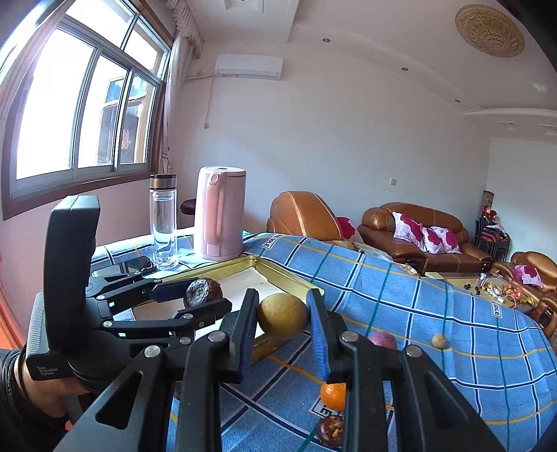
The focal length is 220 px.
The distance from the camera to point column 263, row 178 comes out to 255 centimetres.
Looking through the camera, the yellow-brown round fruit near column 282, row 315 is about 10 centimetres away.
In this image, the depth of point column 428, row 104 is roughly 237 centimetres.
Point column 414, row 92 and point column 205, row 175 differ in depth, and the closer of them is point column 205, row 175.
The real-world distance between point column 310, row 285 and the yellow-brown round fruit near column 282, row 315 is approximately 29 centimetres.
